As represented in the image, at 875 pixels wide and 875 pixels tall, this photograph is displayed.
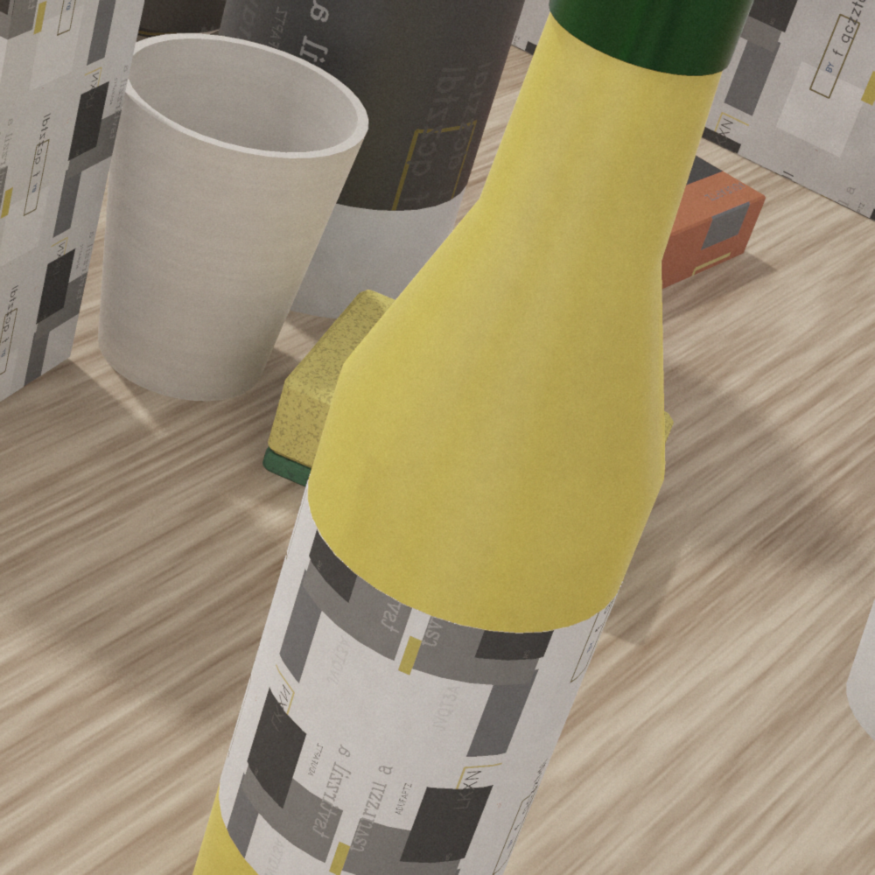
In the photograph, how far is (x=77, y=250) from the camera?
1.871 feet

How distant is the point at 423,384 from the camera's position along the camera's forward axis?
0.344 metres

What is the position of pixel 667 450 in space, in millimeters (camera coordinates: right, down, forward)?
(71, 4, 646)

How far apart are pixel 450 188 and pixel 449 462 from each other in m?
0.319

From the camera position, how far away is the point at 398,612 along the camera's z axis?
0.357 meters

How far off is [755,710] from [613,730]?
0.045m

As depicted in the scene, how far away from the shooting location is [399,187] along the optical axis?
0.634 m

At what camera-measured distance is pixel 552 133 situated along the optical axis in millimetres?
326

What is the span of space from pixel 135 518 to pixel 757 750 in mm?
172

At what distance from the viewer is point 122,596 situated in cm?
51.9

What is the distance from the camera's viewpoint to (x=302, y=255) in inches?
22.82

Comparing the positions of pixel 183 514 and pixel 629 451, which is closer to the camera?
pixel 629 451

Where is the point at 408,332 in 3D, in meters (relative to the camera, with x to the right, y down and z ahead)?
(-0.005, -0.018, 0.349)

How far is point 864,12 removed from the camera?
2.627 ft

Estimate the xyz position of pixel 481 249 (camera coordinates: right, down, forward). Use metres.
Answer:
(0.007, -0.031, 0.340)

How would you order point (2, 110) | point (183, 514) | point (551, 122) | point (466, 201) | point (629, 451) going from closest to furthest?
point (551, 122)
point (629, 451)
point (2, 110)
point (183, 514)
point (466, 201)

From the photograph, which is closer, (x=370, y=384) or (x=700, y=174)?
(x=370, y=384)

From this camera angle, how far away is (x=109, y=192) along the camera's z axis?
0.578 metres

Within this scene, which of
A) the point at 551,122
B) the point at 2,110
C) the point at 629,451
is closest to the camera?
the point at 551,122

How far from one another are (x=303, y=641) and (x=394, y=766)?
2.8cm

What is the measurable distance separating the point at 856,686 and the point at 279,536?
0.522 ft

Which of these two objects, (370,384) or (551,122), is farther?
(370,384)

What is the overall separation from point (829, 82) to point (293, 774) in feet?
1.673
